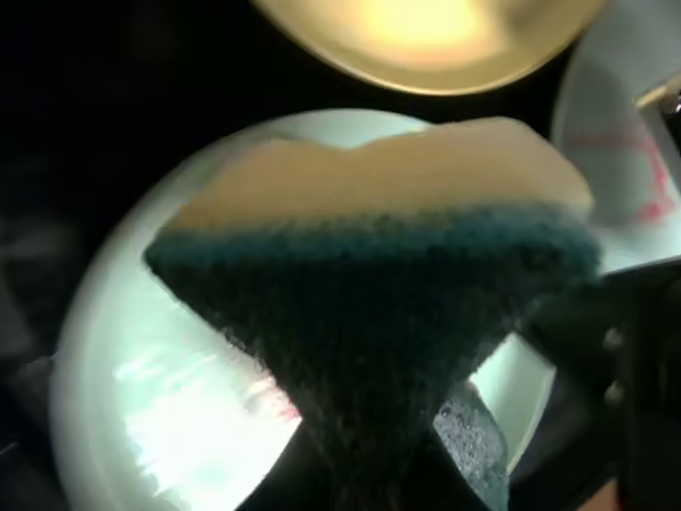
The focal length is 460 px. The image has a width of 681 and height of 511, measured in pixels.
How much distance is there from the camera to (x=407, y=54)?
16.3 cm

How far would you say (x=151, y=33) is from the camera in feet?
0.457

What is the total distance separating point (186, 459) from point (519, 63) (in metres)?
0.189

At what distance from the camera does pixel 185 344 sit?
0.516 ft

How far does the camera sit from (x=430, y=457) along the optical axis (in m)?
0.065

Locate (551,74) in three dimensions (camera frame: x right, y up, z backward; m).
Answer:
(0.089, 0.077, -0.189)

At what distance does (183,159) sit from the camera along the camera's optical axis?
150 mm

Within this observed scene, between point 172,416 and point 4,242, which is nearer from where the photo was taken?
point 4,242

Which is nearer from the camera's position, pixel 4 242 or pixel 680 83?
pixel 680 83

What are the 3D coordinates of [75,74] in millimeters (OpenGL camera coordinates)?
(-76, 52, -135)

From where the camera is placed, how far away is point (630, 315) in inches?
5.19

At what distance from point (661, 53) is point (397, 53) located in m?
0.133

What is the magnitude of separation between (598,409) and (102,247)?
0.176 meters

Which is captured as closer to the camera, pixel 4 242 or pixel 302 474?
pixel 302 474

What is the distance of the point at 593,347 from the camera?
0.549ft

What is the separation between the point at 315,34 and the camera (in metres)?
0.148

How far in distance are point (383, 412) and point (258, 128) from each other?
0.113m

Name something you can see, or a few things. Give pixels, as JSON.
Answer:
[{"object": "green-and-white sponge", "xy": [376, 284]}]
